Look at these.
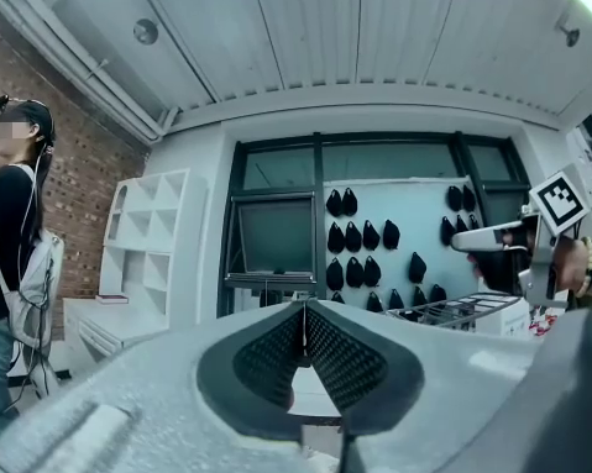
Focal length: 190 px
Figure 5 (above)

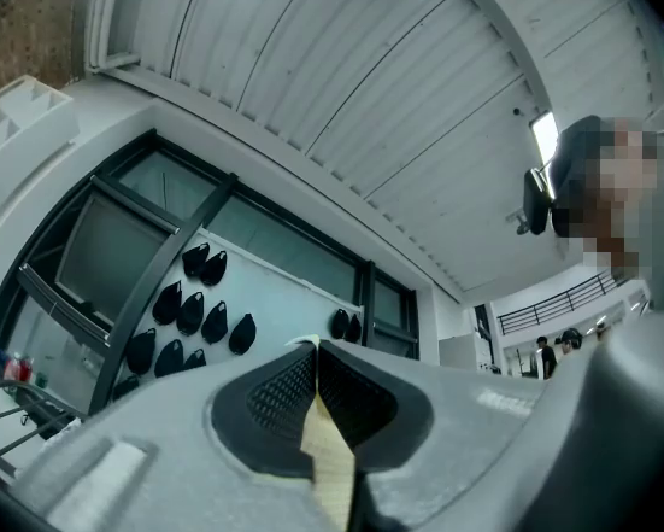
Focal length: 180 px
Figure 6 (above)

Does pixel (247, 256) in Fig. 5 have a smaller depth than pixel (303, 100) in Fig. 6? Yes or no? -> No
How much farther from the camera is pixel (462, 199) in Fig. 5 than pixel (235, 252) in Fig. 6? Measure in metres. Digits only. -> 0.25
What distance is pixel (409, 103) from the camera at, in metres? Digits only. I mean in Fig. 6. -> 1.02
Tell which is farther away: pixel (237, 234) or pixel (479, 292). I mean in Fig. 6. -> pixel (479, 292)
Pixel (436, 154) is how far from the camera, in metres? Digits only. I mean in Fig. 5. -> 1.70
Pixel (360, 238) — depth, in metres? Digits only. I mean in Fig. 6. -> 1.83
